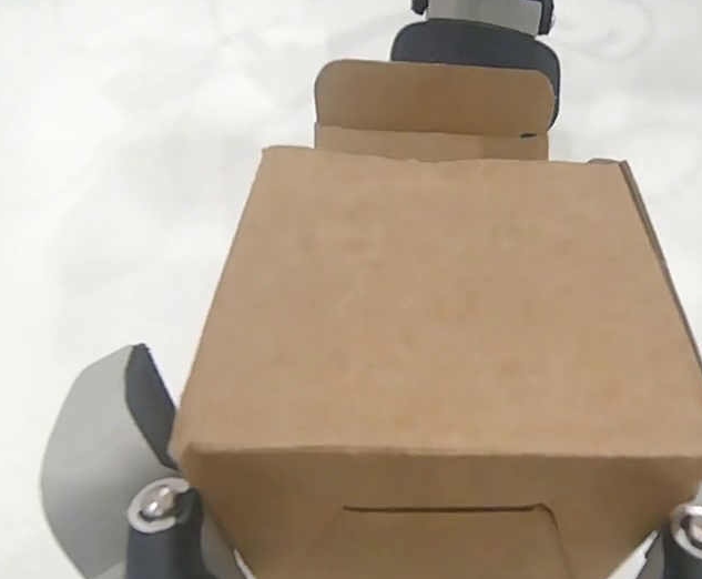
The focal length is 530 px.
Quick one: the point at (109, 209) or the point at (191, 453), which is farther out from the camera? -> the point at (109, 209)
i need the depth for the point at (262, 101)
No need to be exact. -> 11 inches
For the log: distance between the point at (211, 151) and the point at (313, 532)? No need to be exact. -> 8 inches
Pick the nearer of the point at (313, 532) and the point at (211, 151). -> the point at (313, 532)
From the camera, how far is the point at (333, 562)? No need to be exact. -> 4 inches
What's the range from the camera to the point at (240, 303)? No need to be exact. -> 4 inches
Estimate the real-world distance between the point at (109, 209) and the point at (333, 562). No need to be exact. -> 7 inches
